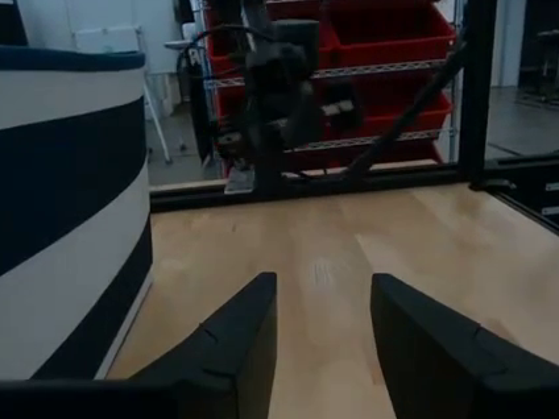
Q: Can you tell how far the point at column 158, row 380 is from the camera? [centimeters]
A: 5.7
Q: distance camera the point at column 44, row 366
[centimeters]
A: 24.0
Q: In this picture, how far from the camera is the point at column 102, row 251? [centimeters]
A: 31.3
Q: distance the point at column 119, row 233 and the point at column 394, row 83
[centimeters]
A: 183.9
